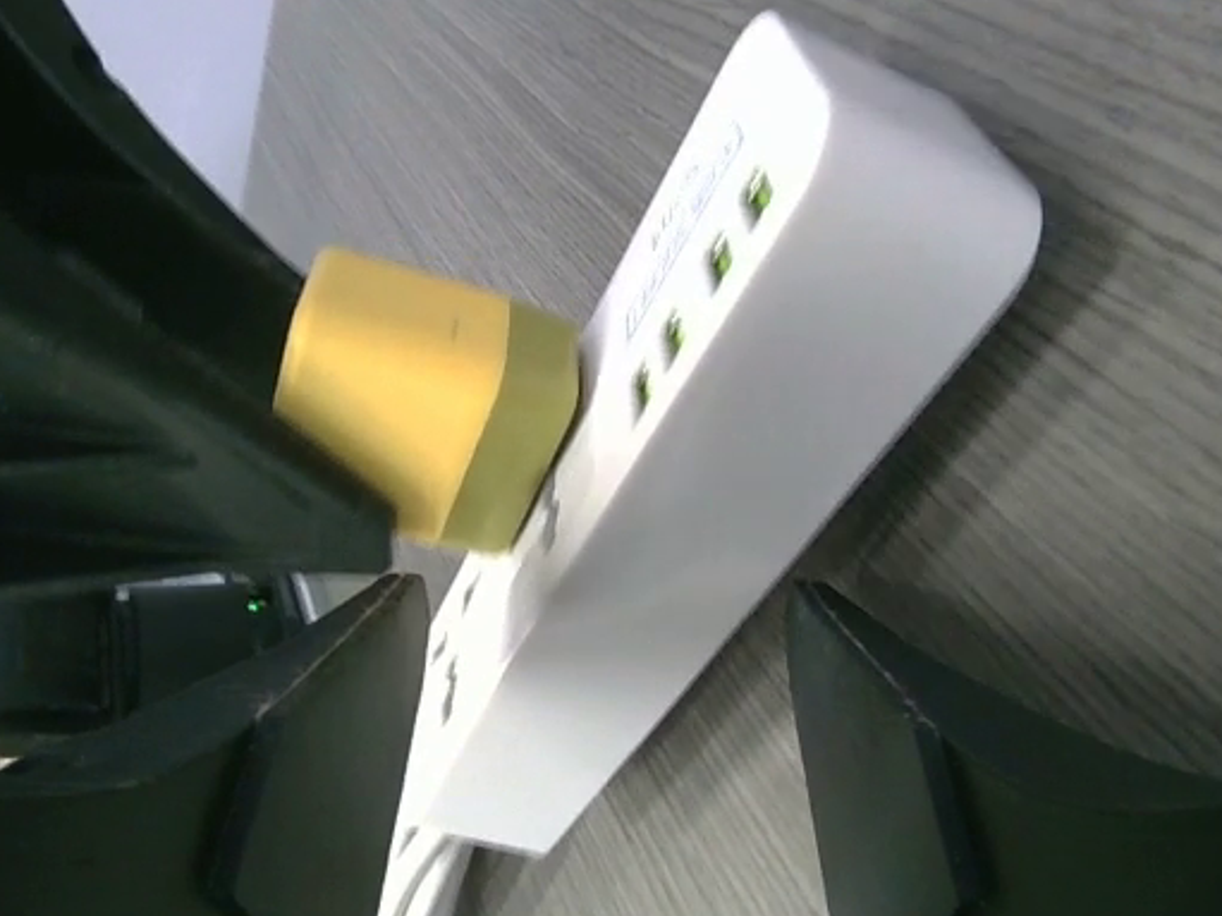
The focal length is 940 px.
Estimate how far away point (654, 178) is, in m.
0.203
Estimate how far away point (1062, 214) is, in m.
0.124
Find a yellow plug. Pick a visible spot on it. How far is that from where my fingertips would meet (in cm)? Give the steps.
Where the fingertips would meet: pixel (602, 602), depth ~ 14.9 cm
Yellow plug: pixel (438, 383), depth ~ 14.2 cm
Forward = object depth - fingertip depth = 14.2 - 14.9 = -0.7 cm
Right of the fingertips ~ -2.5 cm
Down from the fingertips ~ -3.4 cm
Total distance = sqrt(forward**2 + right**2 + down**2) = sqrt((-0.7)**2 + (-2.5)**2 + (-3.4)**2) = 4.3 cm
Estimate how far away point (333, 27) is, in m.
0.411
